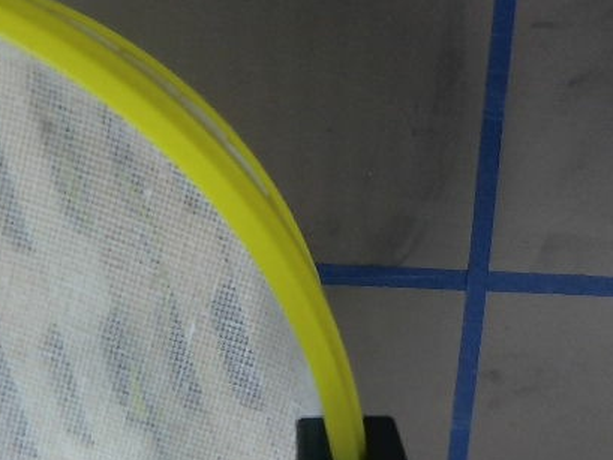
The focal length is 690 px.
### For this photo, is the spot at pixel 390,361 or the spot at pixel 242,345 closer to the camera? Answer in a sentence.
Measured from the camera, the closer of the spot at pixel 390,361 and the spot at pixel 242,345 is the spot at pixel 242,345.

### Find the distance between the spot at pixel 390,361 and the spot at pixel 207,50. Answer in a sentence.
The direct distance between the spot at pixel 390,361 and the spot at pixel 207,50 works out to 16.8 cm.

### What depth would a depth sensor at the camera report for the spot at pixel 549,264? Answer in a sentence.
In camera coordinates, the spot at pixel 549,264 has a depth of 33.3 cm.

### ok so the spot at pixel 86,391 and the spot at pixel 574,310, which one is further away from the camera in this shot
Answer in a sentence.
As for the spot at pixel 86,391 and the spot at pixel 574,310, the farther away is the spot at pixel 574,310.

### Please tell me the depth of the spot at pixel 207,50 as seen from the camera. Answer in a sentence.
The spot at pixel 207,50 is at a depth of 29.8 cm.

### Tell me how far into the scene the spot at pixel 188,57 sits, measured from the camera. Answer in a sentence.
Relative to the camera, the spot at pixel 188,57 sits at a depth of 29.8 cm.

